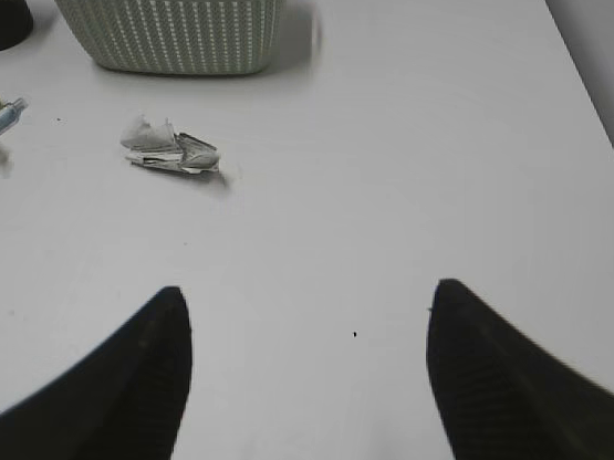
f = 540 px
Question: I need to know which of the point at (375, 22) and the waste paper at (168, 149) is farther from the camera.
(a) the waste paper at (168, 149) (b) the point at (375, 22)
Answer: b

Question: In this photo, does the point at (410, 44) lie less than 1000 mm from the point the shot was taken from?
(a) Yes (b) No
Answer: a

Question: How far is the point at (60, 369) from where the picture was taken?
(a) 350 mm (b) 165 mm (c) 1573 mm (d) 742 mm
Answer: a

